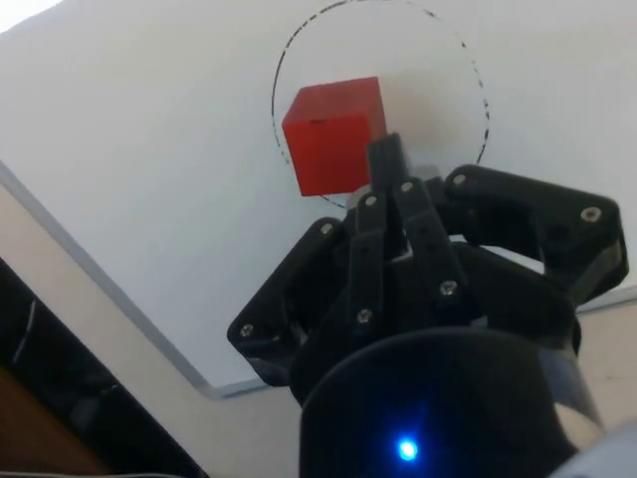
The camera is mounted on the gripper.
<question>depth of the surface at (194, 432)
(Unit: cm) No need to be exact.</question>
<answer>65</answer>
<question>Distance of the surface at (232, 167) from the lens? (Unit: cm) No need to be exact.</question>
<answer>42</answer>
<question>Of the surface at (115, 275) and the surface at (228, 432), which has the smaller depth?</question>
<answer>surface at (115, 275)</answer>
<question>Which sits in front relative to the camera, the surface at (86, 345) or the surface at (490, 84)?</question>
<answer>surface at (490, 84)</answer>
<question>dist the surface at (232, 167) to the surface at (194, 432)? (Unit: cm) No need to be exact.</question>
<answer>35</answer>
<question>How far is the surface at (86, 345) located from the surface at (115, 275)? (Unit: cm) No need to be exact.</question>
<answer>12</answer>
